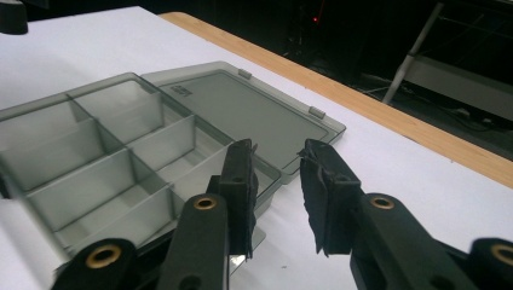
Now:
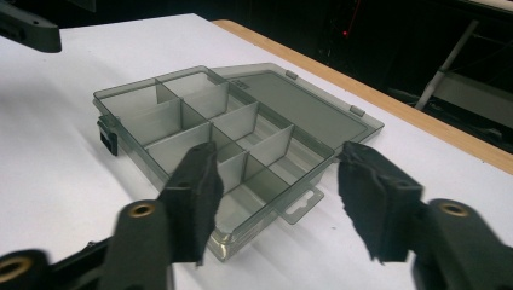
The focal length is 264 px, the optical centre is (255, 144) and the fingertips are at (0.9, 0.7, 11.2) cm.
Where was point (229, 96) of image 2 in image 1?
[164, 107]
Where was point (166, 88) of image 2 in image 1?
[78, 106]
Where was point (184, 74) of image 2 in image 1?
[107, 84]
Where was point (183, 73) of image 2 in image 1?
[105, 83]
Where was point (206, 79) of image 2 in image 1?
[138, 87]
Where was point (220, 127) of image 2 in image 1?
[140, 153]
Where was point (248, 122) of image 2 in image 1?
[185, 139]
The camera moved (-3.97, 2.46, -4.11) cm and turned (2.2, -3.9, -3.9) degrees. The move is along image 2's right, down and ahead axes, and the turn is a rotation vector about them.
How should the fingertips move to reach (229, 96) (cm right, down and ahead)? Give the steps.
Same point in image 1: (164, 107)
Lens distortion: small
Corrected for the turn = (164, 107) rotated by (-2.2, 3.9, 3.9) degrees = (186, 113)
Shift in x = 186 - 229 = -43 px
Pixels from centre = 186 - 255 = -69 px
Depth = (focal length × move right - pixels from centre × move ahead) / shift = (264 × (-3.97) - (-69) × (-4.11)) / (-43) = (-1048.08 - 283.59) / (-43) = -1331.67 / (-43) = 31.0 cm
Right of the camera = (x - centre x) × depth / focal length = (229 - 255) × 31.0 / 264 = -3.1 cm
Down from the camera = (y - centre y) × depth / focal length = (96 - 144) × 31.0 / 264 = -5.6 cm
From the fingertips = (right, down, depth) - fingertips = (-3.1, -5.6, 31.0) - (0.9, 0.7, 11.2) = (-4.0, -6.3, 19.8) cm
Would closing now pinch that exact spot? no
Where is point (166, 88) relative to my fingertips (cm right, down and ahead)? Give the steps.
Same point in image 1: (78, 106)
Lens distortion: small
Corrected for the turn = (78, 106) rotated by (-2.2, 3.9, 3.9) degrees = (106, 107)
Shift in x = 106 - 166 = -60 px
Pixels from centre = 106 - 255 = -149 px
Depth = (focal length × move right - pixels from centre × move ahead) / shift = (264 × (-3.97) - (-149) × (-4.11)) / (-60) = (-1048.08 - 612.39) / (-60) = -1660.47 / (-60) = 27.7 cm
Right of the camera = (x - centre x) × depth / focal length = (166 - 255) × 27.7 / 264 = -9.3 cm
Down from the camera = (y - centre y) × depth / focal length = (88 - 144) × 27.7 / 264 = -5.9 cm
From the fingertips = (right, down, depth) - fingertips = (-9.3, -5.9, 27.7) - (0.9, 0.7, 11.2) = (-10.2, -6.6, 16.5) cm
Would closing now pinch that exact spot? no
